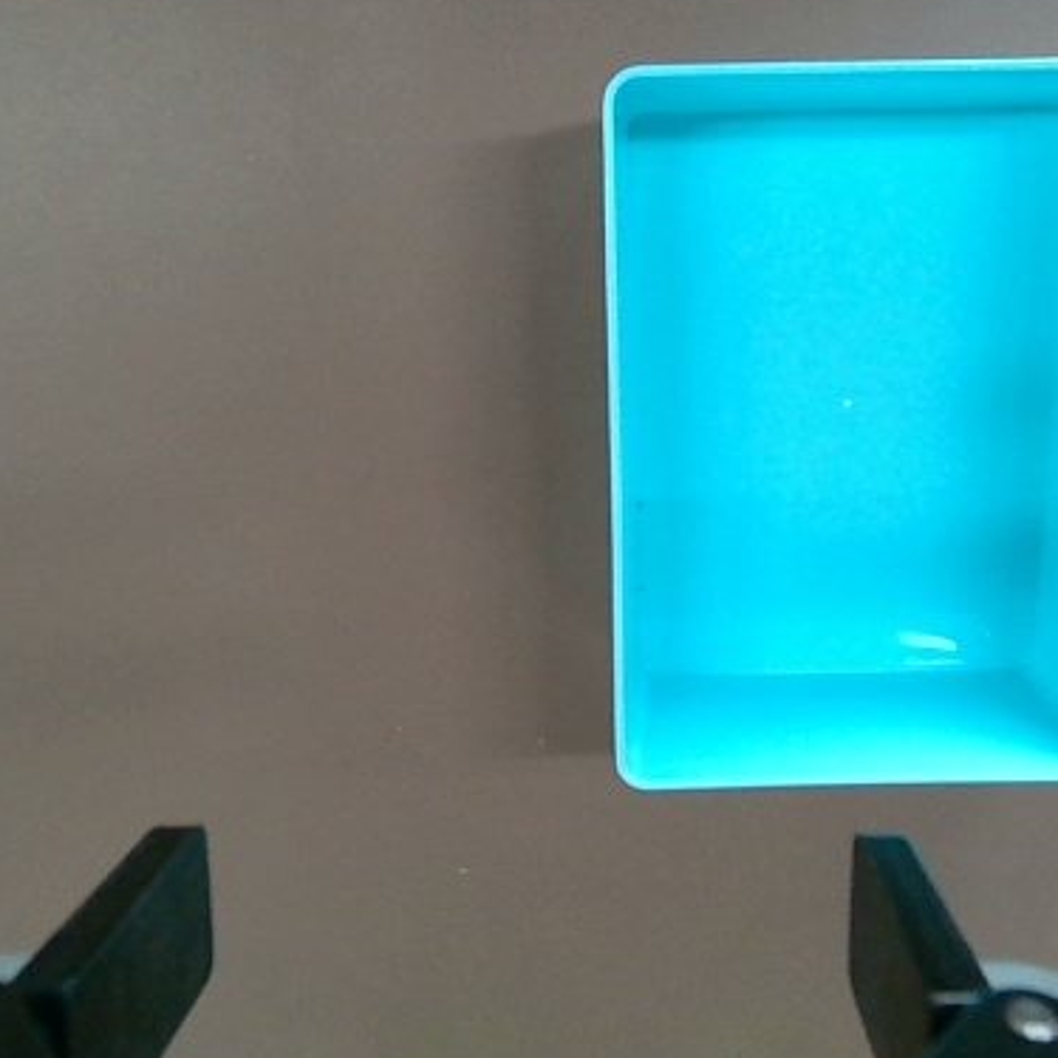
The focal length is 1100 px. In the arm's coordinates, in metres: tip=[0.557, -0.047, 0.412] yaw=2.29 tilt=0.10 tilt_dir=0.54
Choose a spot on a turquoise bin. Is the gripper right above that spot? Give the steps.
Turquoise bin: pixel (898, 278)
Where the gripper would land: (596, 405)
Error right in the picture ≈ 0.152 m
Error up in the picture ≈ 0.063 m
Picture right, in the arm's axes = (cos(yaw), sin(yaw)) = (cos(2.29), sin(2.29)) = (-0.659, 0.752)
Picture up, in the arm's axes = (-sin(yaw), cos(yaw)) = (-0.752, -0.659)
Move = error right × picture right + error up × picture up = 0.152 × (-0.659, 0.752) + 0.063 × (-0.752, -0.659) = (-0.148, 0.073) m
New position = tip + move = (0.557, -0.047) + (-0.148, 0.073) = (0.409, 0.026) m
Distance to move = √((-0.148)² + 0.073²) = 0.165 m
Lined up (within 0.02 m)? 0.165 ≥ 0.02, so no
